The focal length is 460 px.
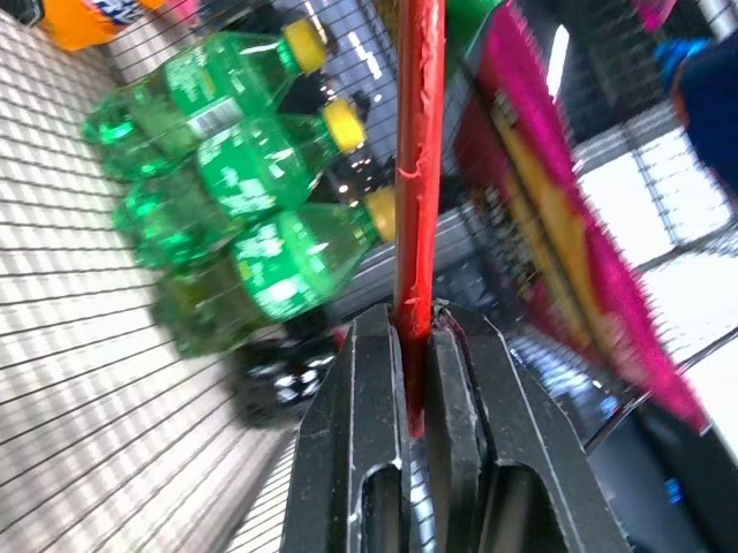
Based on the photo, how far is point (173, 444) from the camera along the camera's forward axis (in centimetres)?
23.1

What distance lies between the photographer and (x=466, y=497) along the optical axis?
61mm

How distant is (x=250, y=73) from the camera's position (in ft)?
0.873

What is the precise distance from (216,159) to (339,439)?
0.220 m

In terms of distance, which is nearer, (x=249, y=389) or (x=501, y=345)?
(x=501, y=345)

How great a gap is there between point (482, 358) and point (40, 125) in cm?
27.7

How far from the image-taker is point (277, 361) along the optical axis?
29.3 centimetres

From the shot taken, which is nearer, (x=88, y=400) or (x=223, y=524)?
(x=88, y=400)

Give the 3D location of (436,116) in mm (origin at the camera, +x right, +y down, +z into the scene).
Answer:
(10, -23, 66)

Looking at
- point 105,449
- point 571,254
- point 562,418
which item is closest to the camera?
point 562,418

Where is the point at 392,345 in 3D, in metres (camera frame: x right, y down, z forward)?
(0.005, 0.012, 0.075)

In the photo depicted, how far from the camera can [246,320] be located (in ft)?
0.871

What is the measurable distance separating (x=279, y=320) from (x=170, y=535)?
12.0 cm

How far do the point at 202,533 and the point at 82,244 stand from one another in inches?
6.23

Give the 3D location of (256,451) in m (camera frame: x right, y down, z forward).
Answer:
(-0.073, 0.119, 0.305)

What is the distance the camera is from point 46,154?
23.9cm

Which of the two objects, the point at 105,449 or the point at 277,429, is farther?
the point at 277,429

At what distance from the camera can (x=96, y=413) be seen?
192 millimetres

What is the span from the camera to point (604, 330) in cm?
15.6

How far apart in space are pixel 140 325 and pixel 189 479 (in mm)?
87

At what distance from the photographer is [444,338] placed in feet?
0.258

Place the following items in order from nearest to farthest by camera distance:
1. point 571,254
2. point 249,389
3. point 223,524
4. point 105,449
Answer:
1. point 571,254
2. point 105,449
3. point 223,524
4. point 249,389

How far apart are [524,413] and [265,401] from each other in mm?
242
